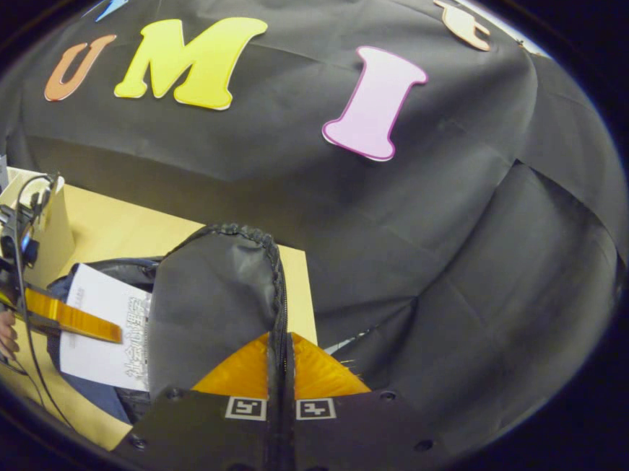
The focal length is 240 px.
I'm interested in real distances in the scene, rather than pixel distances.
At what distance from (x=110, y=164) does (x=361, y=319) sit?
105.6 centimetres

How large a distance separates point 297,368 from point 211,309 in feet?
0.27

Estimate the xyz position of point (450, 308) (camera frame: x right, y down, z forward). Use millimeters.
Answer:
(433, 239, 620)

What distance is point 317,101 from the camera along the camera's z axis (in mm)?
435

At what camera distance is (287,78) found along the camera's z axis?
1.324ft

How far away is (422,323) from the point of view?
0.69m

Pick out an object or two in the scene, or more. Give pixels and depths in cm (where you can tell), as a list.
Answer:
- wooden table (124, 231): 48.8 cm
- white book (95, 358)
- pale bookshelf (52, 231)

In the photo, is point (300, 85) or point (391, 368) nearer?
point (300, 85)

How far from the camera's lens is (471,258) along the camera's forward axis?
61.0cm

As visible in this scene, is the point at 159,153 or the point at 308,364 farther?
the point at 159,153

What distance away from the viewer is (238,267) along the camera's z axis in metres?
0.16

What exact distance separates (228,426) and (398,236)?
67.0 centimetres

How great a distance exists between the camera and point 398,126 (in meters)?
0.47

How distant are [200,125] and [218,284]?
0.49m

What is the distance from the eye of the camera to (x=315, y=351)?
11.6cm

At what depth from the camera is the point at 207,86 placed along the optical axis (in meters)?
0.40

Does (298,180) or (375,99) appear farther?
(298,180)

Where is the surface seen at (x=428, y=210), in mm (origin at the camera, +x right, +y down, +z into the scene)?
(318, -82, 607)
